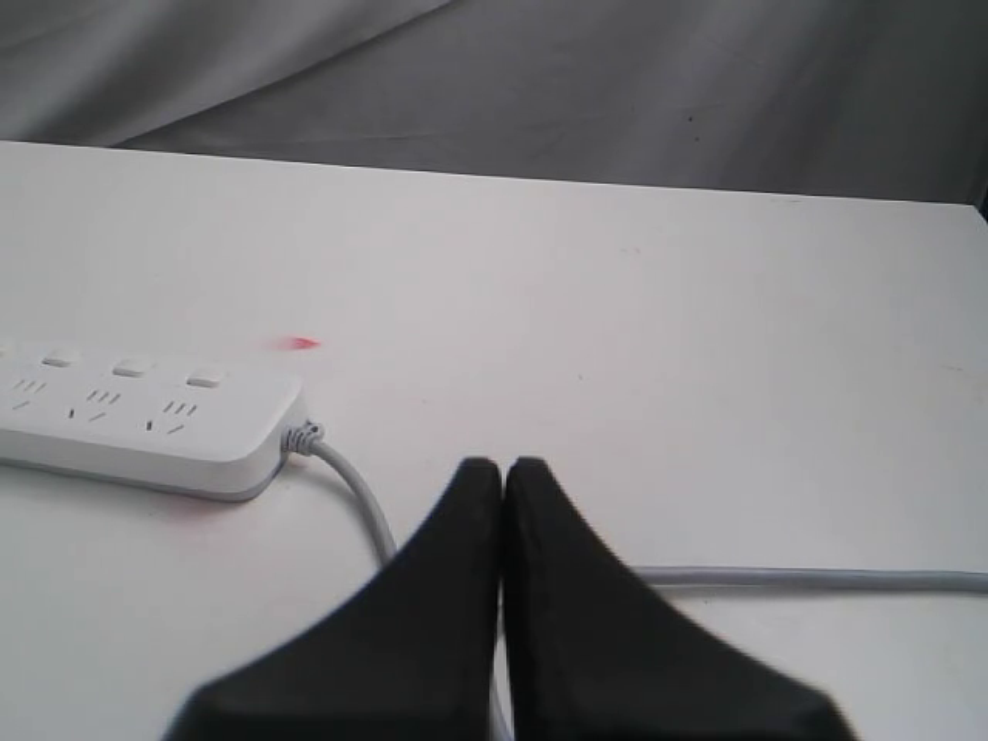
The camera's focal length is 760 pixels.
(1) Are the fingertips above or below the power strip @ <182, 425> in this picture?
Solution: Below.
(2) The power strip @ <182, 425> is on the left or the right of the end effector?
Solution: Left.
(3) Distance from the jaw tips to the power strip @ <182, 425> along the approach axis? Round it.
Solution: 0.22 metres.
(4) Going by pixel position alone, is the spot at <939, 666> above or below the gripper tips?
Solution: Below.
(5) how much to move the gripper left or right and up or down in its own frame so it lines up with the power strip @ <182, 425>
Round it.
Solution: Left: 0.14 metres, down: 0.09 metres.
